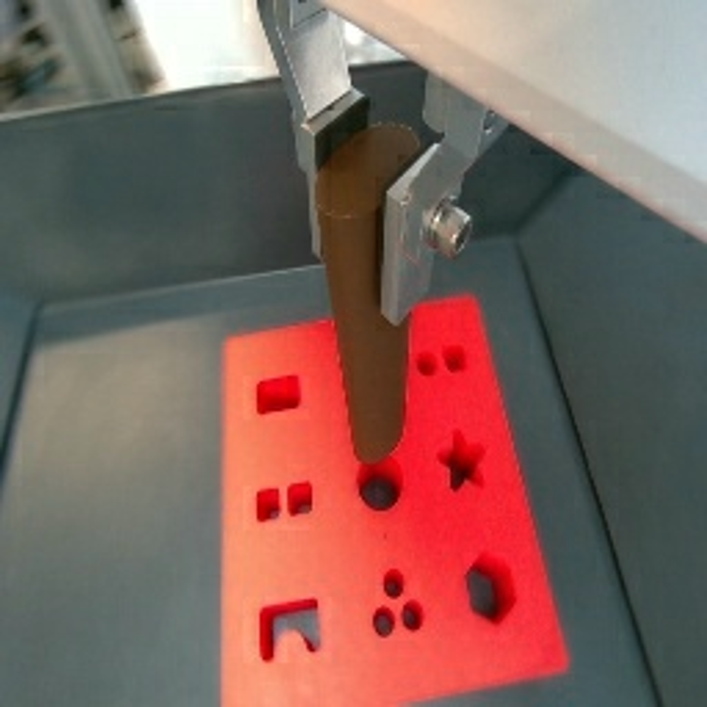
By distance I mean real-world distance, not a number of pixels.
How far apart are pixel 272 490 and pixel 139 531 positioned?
133 millimetres

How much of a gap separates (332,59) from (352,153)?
0.020 meters

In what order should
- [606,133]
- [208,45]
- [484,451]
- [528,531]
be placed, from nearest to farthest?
[606,133] → [528,531] → [484,451] → [208,45]

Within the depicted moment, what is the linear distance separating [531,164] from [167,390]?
39.9 cm

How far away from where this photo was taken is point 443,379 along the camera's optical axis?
0.364 metres

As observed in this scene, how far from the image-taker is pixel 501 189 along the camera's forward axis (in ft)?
1.454

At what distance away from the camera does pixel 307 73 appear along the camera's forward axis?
0.117m

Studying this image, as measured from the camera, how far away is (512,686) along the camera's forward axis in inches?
12.59

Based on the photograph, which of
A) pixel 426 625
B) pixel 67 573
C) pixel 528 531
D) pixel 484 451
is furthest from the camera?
pixel 67 573

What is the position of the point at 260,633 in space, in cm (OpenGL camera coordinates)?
(-5.9, -14.7, -29.9)

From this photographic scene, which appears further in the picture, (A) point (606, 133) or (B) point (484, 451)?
(B) point (484, 451)

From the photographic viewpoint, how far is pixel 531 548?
1.019ft

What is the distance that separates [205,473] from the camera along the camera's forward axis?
391mm

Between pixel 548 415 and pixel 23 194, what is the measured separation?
50.5cm

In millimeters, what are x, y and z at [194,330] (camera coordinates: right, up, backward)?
(-158, 18, -449)

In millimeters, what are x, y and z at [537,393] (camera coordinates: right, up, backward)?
(183, -29, -410)

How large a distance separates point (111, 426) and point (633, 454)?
46.3cm

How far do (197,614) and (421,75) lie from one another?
391 millimetres

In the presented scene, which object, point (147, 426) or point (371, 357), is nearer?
point (371, 357)

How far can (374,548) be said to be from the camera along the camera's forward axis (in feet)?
1.032

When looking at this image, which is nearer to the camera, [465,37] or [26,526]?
[465,37]

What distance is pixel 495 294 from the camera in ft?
1.492

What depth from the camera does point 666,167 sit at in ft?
0.204
